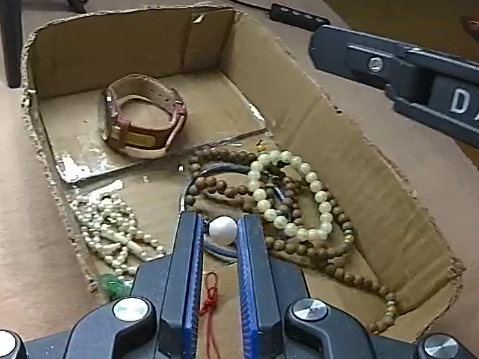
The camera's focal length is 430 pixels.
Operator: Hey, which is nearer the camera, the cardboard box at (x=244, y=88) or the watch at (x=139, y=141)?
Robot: The watch.
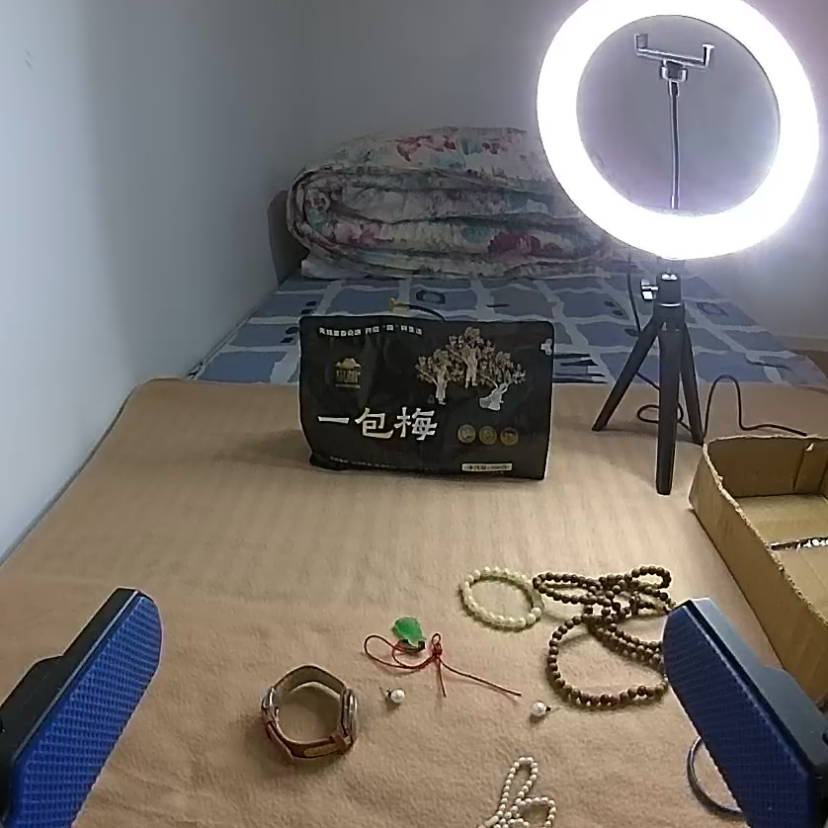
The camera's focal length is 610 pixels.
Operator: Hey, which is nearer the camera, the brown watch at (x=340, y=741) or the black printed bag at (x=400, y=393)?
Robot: The brown watch.
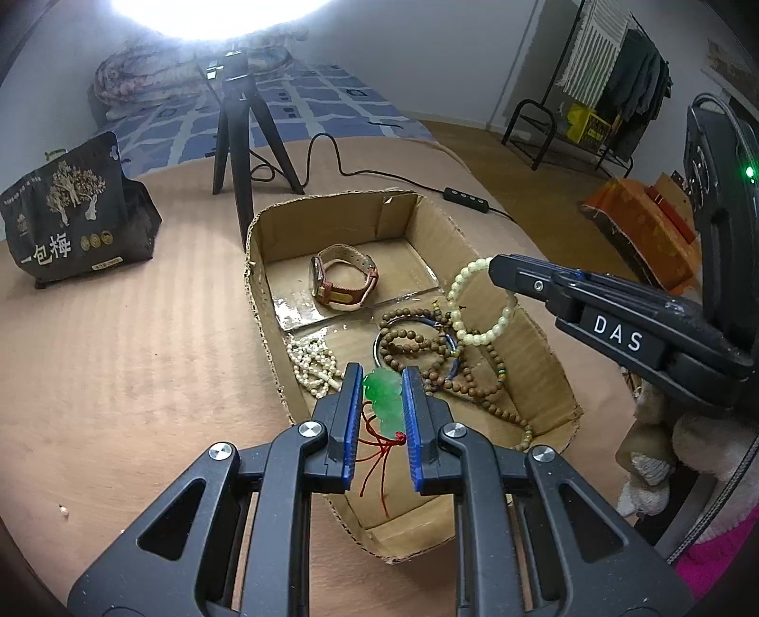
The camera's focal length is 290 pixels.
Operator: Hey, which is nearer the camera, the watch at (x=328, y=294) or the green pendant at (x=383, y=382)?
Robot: The green pendant.
